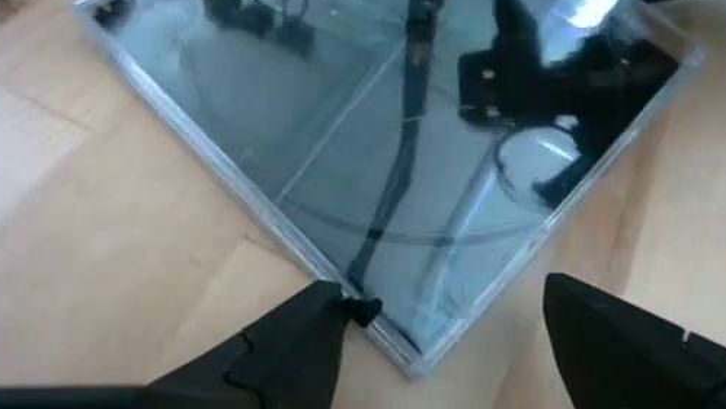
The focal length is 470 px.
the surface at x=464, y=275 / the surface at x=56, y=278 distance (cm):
9
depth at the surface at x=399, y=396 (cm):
10
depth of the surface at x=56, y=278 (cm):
11
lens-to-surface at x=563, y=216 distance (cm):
12
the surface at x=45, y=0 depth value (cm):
14
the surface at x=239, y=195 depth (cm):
12
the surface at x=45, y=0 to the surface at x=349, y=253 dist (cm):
12
